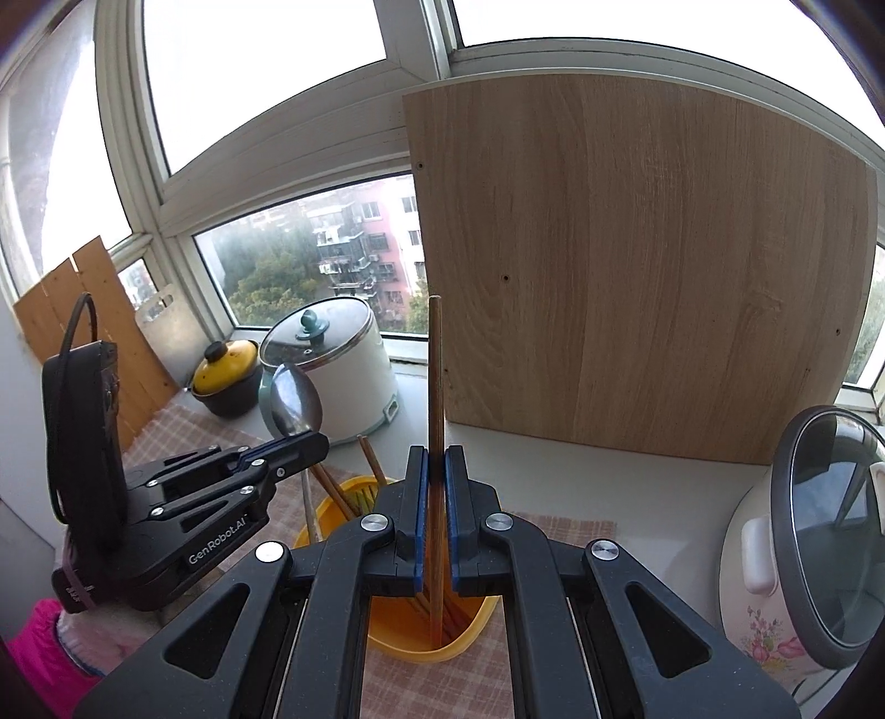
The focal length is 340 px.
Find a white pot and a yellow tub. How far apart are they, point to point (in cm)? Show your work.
White pot: at (345, 360), depth ≈ 39.5 cm
Yellow tub: at (397, 630), depth ≈ 25.4 cm
Offset in the image plane ≈ 26.9 cm
Depth offset = 39.5 - 25.4 = 14.1 cm
Straight-line distance = sqrt(offset in the image plane^2 + depth offset^2) = sqrt(26.9^2 + 14.1^2) = 30.4 cm
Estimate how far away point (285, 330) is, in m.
0.451
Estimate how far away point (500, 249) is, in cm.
31.3
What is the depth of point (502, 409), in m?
0.416
